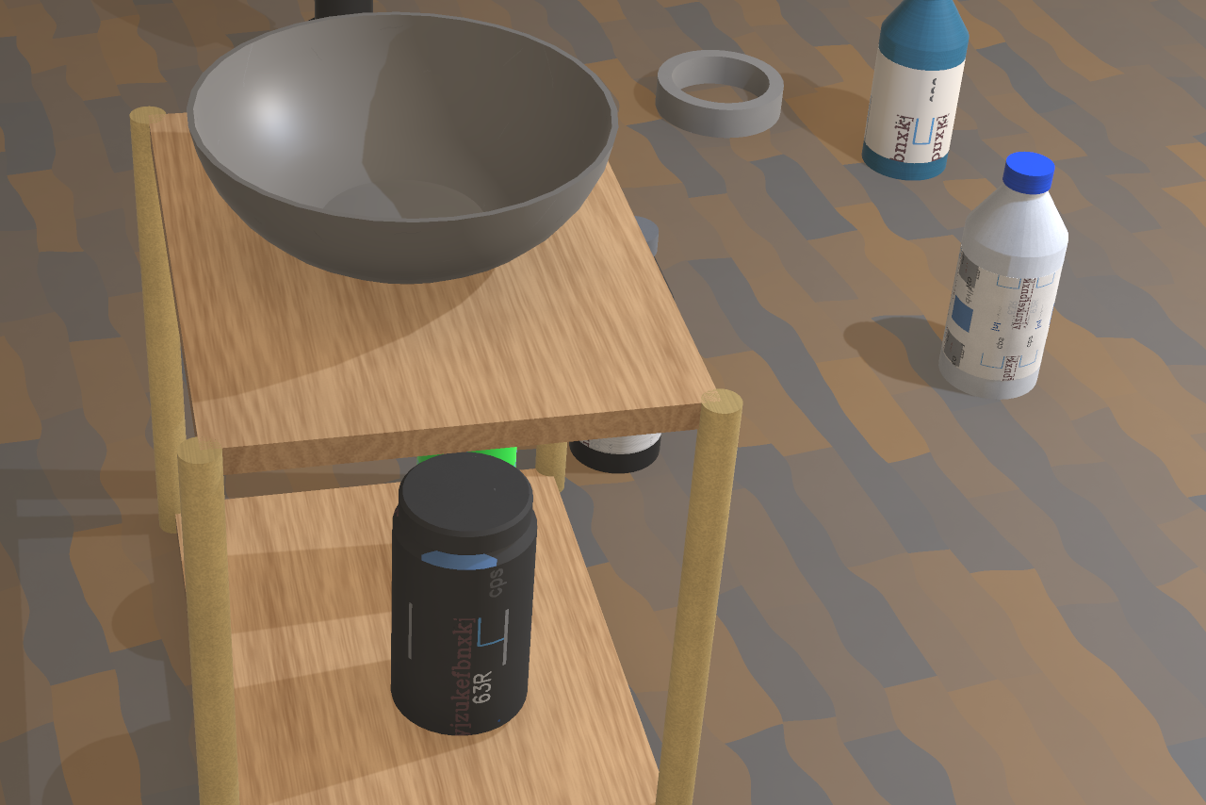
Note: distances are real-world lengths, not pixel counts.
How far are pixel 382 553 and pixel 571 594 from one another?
4.34 inches

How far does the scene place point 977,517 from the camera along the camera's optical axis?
1.310m

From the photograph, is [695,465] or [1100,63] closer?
[695,465]

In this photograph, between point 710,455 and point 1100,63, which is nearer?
point 710,455

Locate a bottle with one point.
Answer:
(1005, 285)

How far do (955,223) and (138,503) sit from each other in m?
0.641

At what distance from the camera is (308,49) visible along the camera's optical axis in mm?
1056

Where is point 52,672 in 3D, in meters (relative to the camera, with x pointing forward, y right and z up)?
(1.154, -0.291, -0.143)

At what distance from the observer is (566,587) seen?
1.214 metres

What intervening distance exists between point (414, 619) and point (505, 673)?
57mm

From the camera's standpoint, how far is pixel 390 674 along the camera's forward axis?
1149 millimetres

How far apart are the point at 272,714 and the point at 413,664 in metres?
0.086

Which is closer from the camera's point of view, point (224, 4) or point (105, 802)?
point (105, 802)

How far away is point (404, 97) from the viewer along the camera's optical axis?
107.5 centimetres

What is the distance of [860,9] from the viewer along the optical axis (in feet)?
6.096

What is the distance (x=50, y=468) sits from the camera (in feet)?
4.236

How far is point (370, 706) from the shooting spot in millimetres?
1129

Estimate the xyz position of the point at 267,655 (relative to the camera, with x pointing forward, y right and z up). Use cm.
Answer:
(115.5, -17.8, -13.4)
